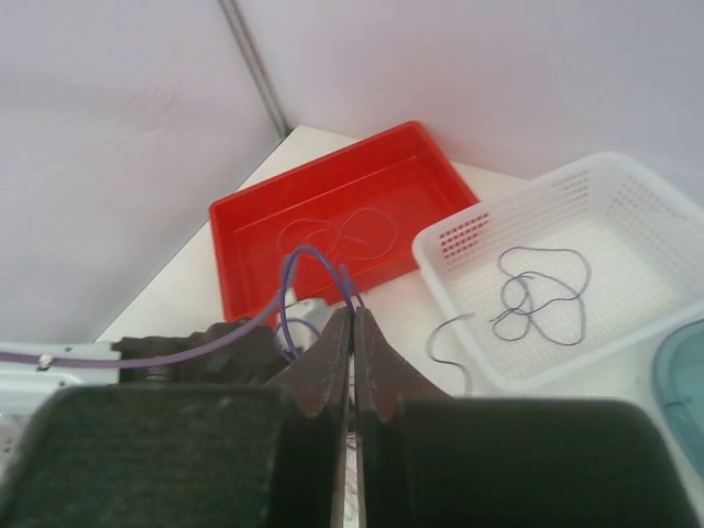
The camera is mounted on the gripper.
(1) Depth reading at point (513, 113)? In cm, please. No need to be exact. Don't use digits.
Solution: Seventy centimetres.
(2) How far is it from point (396, 83) over to point (239, 270)? In cm, please. No need to be exact. Don't use digits.
Solution: Forty-five centimetres.
(3) Would you say point (598, 281) is behind point (239, 270), depth-wise, from the camera's view? Yes or no?
Solution: No.
(4) What's the range from the camera to point (396, 83)? In cm, please. No need to be exact. Don't use digits.
Solution: Seventy-nine centimetres.
(5) depth from camera for point (510, 275)
In cm, please. No need to be exact. Don't use digits.
Solution: Sixty-eight centimetres.
(6) Does point (306, 446) sit beyond the 10 centimetres mark from the camera? Yes or no?
Solution: No.
